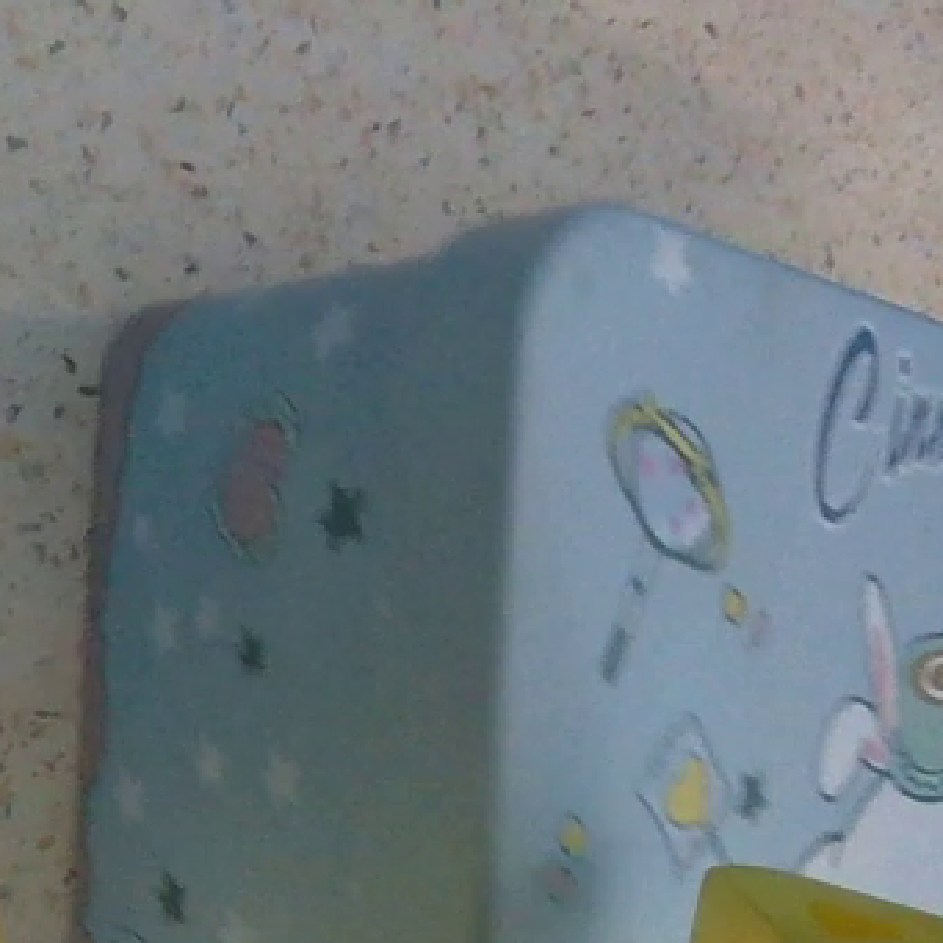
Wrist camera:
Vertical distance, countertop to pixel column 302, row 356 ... 1.7 inches
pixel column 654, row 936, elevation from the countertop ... 3.0 inches
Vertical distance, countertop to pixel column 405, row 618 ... 2.5 inches
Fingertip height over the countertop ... 2.5 inches
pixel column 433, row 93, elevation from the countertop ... 0.0 inches
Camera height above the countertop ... 5.3 inches
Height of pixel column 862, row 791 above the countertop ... 3.0 inches
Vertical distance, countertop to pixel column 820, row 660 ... 3.0 inches
